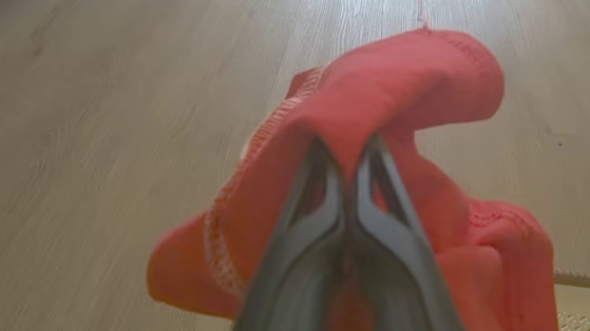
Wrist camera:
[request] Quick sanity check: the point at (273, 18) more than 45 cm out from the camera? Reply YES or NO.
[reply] YES
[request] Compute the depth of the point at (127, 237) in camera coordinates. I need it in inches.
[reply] 27.6 in
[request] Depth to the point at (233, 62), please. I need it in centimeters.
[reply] 95.0 cm
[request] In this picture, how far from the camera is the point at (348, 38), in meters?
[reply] 1.004 m
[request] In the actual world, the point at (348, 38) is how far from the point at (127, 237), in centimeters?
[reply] 55.3 cm
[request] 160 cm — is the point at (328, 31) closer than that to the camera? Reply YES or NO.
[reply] YES
